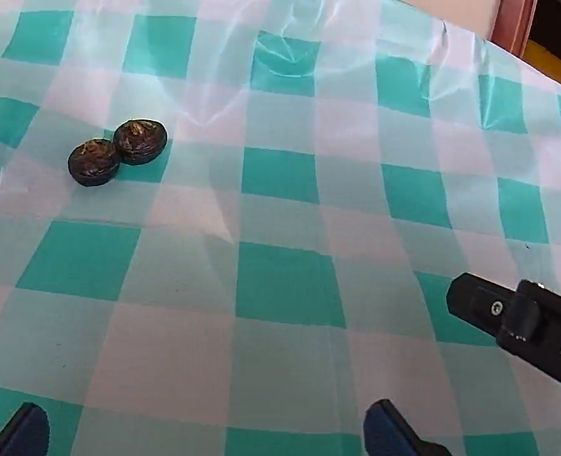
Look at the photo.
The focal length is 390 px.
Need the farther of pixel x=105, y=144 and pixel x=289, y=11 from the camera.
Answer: Pixel x=289, y=11
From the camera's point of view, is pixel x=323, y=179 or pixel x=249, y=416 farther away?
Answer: Pixel x=323, y=179
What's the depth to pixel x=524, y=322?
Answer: About 89mm
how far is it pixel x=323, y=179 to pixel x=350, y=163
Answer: About 33mm
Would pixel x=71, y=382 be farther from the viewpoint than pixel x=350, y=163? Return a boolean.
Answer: False
